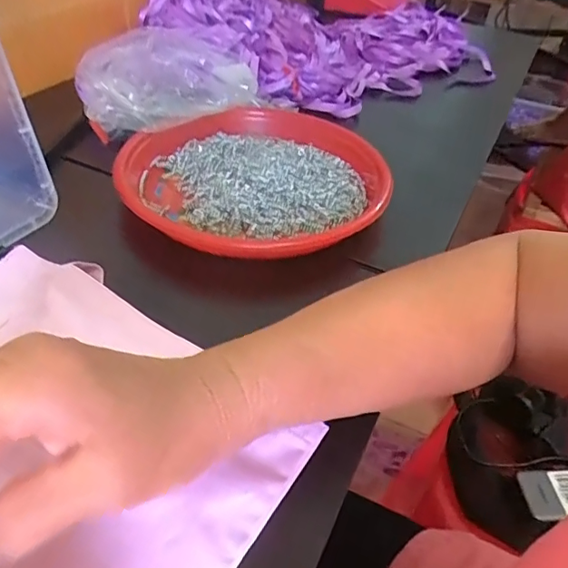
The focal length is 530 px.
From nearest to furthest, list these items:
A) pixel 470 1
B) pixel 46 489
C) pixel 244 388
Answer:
pixel 46 489, pixel 244 388, pixel 470 1

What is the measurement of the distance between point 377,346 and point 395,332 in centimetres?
1.2

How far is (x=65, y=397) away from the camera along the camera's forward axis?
178 mm

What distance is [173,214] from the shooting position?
44.4 cm

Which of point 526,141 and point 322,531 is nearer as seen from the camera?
point 322,531

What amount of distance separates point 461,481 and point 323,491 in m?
0.164

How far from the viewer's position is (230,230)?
1.407ft

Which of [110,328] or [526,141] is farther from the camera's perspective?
[526,141]

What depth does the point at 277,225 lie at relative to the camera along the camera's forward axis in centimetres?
43.6

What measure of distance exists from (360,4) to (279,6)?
0.233 metres

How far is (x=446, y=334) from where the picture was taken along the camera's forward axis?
29.1cm

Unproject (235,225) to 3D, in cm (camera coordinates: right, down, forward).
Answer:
(-4.0, -4.8, 43.2)

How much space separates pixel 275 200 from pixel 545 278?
223 millimetres

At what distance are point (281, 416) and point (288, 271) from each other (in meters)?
0.189

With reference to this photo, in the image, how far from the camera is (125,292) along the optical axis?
17.69 inches

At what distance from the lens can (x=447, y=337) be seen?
29.1 cm

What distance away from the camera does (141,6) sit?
70.9 cm

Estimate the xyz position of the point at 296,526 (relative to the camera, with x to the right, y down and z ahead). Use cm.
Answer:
(1.2, 22.8, 49.7)

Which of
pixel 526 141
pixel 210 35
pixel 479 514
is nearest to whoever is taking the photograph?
pixel 479 514

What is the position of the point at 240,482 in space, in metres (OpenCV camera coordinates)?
(-0.021, 0.099, 0.263)

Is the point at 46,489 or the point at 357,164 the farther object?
the point at 357,164

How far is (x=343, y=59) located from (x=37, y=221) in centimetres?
42.8

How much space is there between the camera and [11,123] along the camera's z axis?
38.8cm
